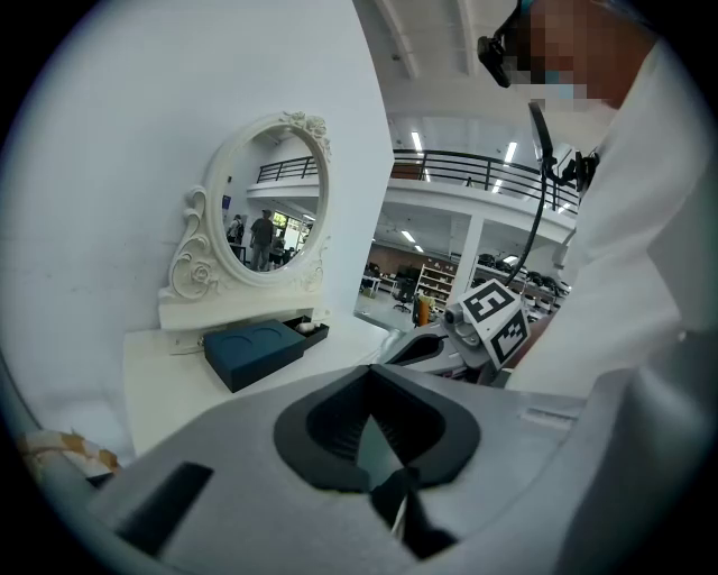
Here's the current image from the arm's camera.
Query: Say whether the spot at pixel (394,268) is located less than 11 metres from the camera that shot this.
Result: yes
Query: How much more depth does the spot at pixel (475,226) have than the box seen at (257,349) (m)? Write can't see it for anything that's not in the picture.
Result: 2.25 metres
